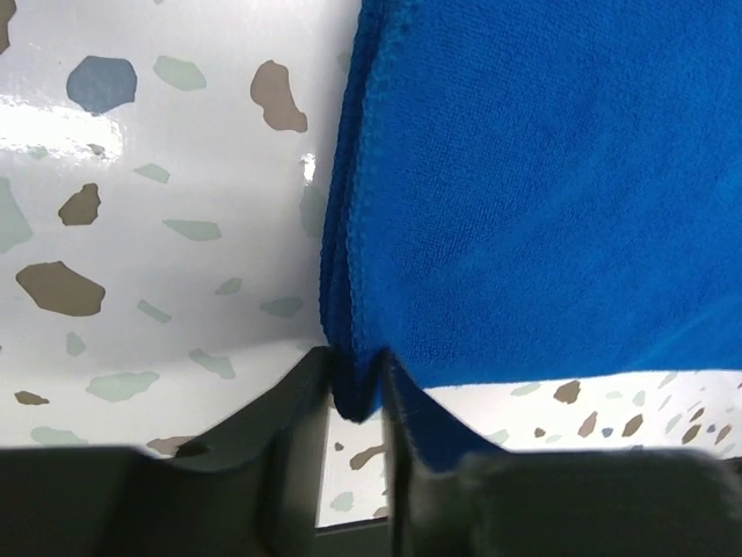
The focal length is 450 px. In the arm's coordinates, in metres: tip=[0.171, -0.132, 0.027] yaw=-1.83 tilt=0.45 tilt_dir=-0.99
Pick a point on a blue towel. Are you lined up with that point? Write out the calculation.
Blue towel: at (535, 223)
Where the gripper would land: (339, 325)
Error right in the picture ≈ 0.068 m
Error up in the picture ≈ 0.037 m
Picture right, in the arm's axes = (cos(yaw), sin(yaw)) = (cos(-1.83), sin(-1.83)) = (-0.256, -0.967)
Picture up, in the arm's axes = (-sin(yaw), cos(yaw)) = (0.967, -0.256)
Move = error right × picture right + error up × picture up = 0.068 × (-0.256, -0.967) + 0.037 × (0.967, -0.256) = (0.018, -0.075) m
Target = tip + move = (0.171, -0.132) + (0.018, -0.075) = (0.189, -0.207) m
Length of the move = √(0.018² + (-0.075)²) = 0.077 m
Lined up (within 0.02 m)? 0.077 ≥ 0.02, so no
